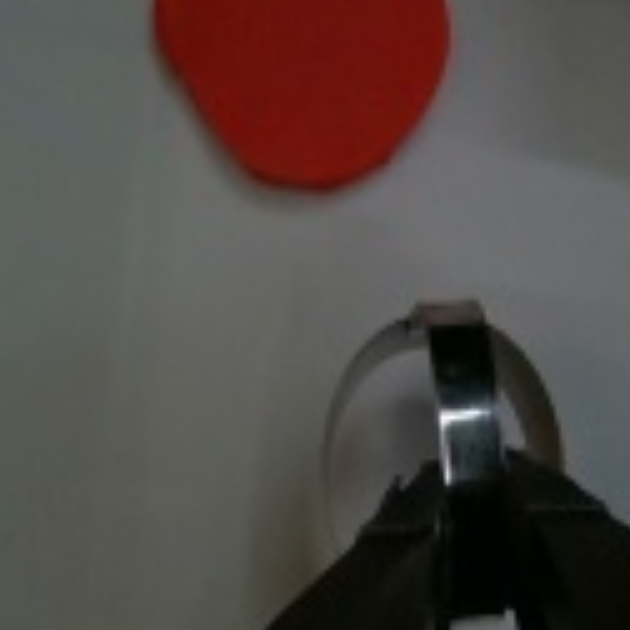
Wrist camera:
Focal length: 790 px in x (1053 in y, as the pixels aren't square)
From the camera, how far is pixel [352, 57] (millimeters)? ~236 mm.
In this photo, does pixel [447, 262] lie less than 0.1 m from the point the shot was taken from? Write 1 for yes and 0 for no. 0
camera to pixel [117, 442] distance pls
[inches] ~9.1 in.
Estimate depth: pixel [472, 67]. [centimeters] ~24.4 cm.
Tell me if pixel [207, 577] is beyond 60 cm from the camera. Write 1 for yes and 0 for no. 0
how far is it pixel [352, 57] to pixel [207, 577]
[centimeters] ~12.0 cm.
